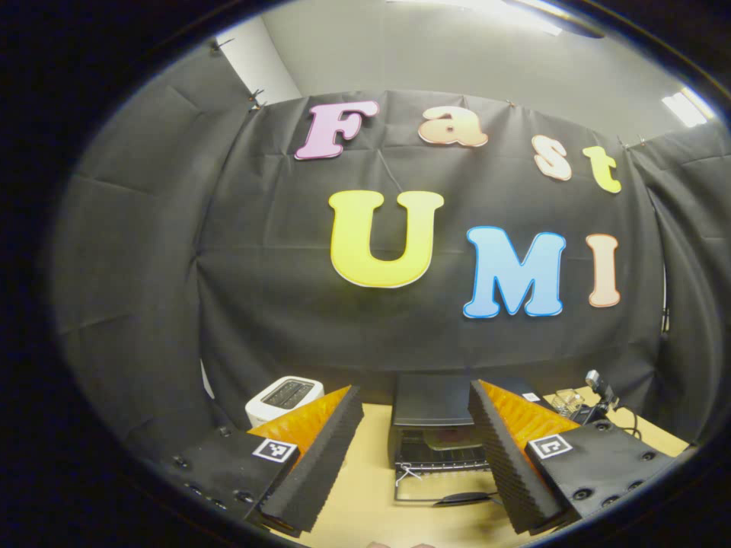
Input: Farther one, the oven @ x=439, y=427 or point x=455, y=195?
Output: Point x=455, y=195 is the more distant one.
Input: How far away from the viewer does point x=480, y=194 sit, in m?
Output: I'd estimate 0.672 m.
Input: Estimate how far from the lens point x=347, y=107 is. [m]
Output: About 0.767 m from the camera.
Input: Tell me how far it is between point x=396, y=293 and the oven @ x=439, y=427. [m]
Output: It's about 0.434 m.
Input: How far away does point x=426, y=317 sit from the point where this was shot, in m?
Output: It's roughly 0.680 m from the lens.
